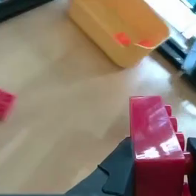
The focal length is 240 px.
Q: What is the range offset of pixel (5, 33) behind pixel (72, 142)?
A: 57 millimetres
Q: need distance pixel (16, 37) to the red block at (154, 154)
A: 379 millimetres
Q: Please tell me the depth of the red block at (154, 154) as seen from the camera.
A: 93 millimetres
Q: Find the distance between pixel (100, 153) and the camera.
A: 368 millimetres
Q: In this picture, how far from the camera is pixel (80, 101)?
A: 405 millimetres
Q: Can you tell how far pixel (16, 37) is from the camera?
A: 419 millimetres
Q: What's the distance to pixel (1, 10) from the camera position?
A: 421 millimetres
